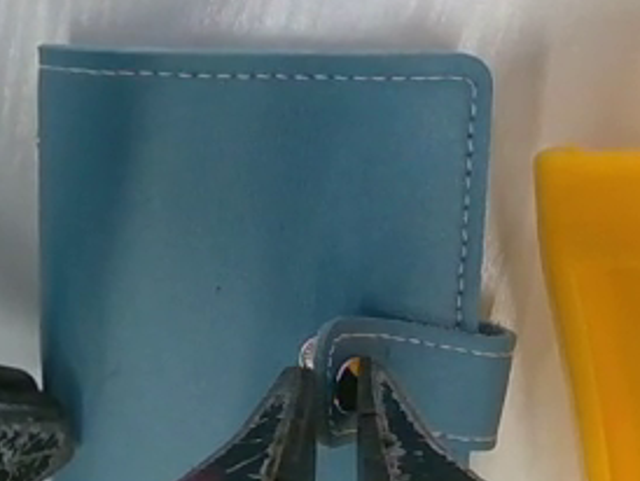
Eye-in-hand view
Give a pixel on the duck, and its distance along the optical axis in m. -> No duck in view, so I can't say.
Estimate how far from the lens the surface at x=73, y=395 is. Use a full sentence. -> Seen from the camera, the surface at x=73, y=395 lies at a depth of 0.166 metres.
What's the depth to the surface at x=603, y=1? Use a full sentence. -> The surface at x=603, y=1 appears at a camera distance of 0.156 metres.
